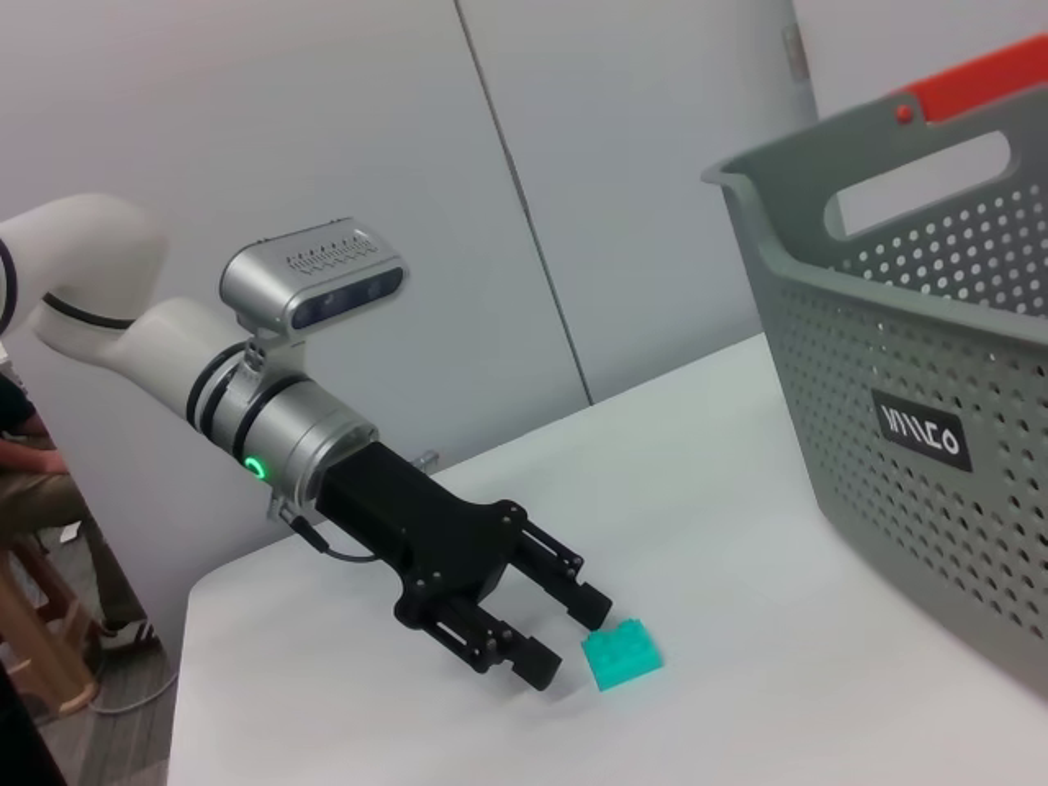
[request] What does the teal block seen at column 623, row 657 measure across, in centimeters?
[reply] I'd say 3.3 centimeters.
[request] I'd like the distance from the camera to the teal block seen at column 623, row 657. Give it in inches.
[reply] I'd estimate 18.6 inches.
